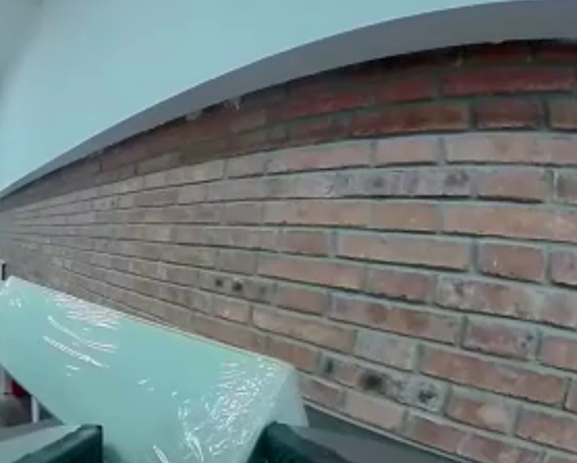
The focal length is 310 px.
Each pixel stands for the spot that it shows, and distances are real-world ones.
[INFO] distance between the spot at 77,196 and the spot at 287,312: 1.21 metres
[INFO] the spot at 52,59 distance from lens: 1.35 metres
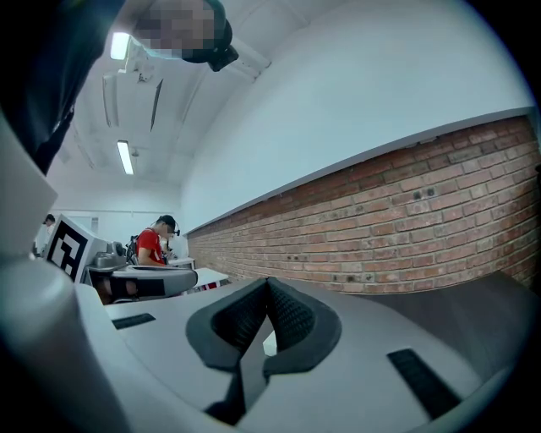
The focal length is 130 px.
[INFO] distance between the spot at 196,232 and the spot at 317,221: 2.55 metres
[INFO] the spot at 380,188 distance from lens: 0.50 metres
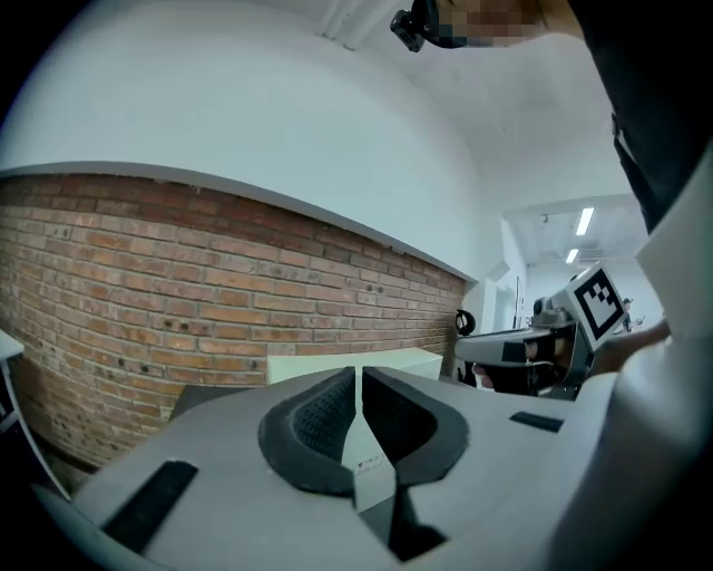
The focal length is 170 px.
[INFO] distance between the spot at 468,243 and the spot at 287,149: 1.30 metres
[INFO] the spot at 287,149 distance from lens: 0.43 metres
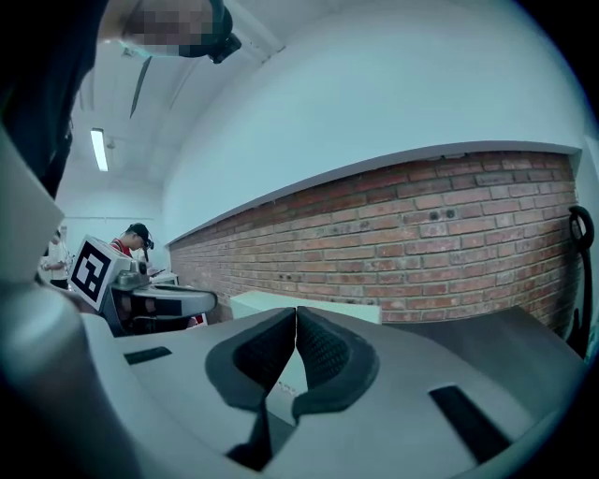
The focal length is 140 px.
[INFO] distance between the spot at 211,128 and the spot at 198,202: 0.77 metres
[INFO] the spot at 220,293 distance from lens: 1.26 metres
